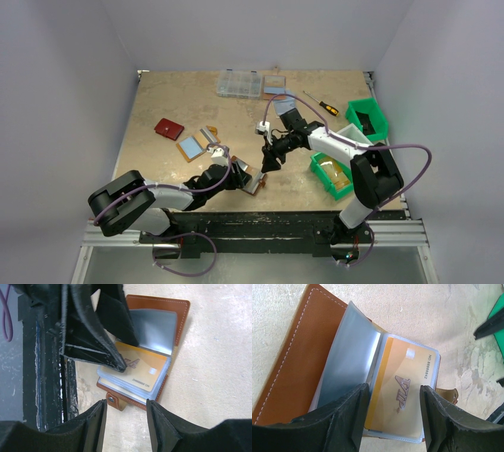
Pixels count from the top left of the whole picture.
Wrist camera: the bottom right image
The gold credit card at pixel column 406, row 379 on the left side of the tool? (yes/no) No.
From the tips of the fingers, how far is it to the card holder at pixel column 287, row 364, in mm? The distance from the fingertips to the card holder at pixel column 287, row 364 is 83 millimeters.
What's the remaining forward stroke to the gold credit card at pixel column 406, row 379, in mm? The forward distance from the fingertips along the approach axis to the gold credit card at pixel column 406, row 379 is 11 millimeters.
